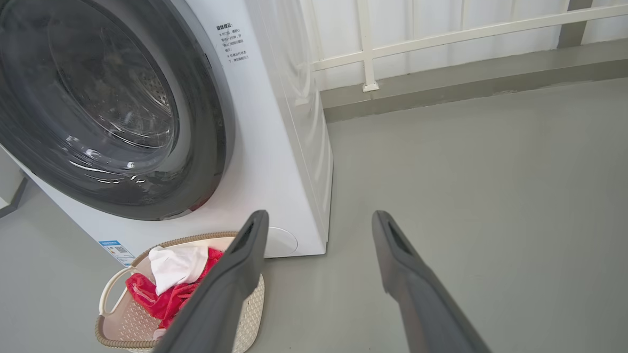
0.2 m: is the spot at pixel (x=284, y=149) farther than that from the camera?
Yes.

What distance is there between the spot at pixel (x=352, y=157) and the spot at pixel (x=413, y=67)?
0.736 m.

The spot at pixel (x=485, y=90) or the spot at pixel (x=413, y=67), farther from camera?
The spot at pixel (x=413, y=67).

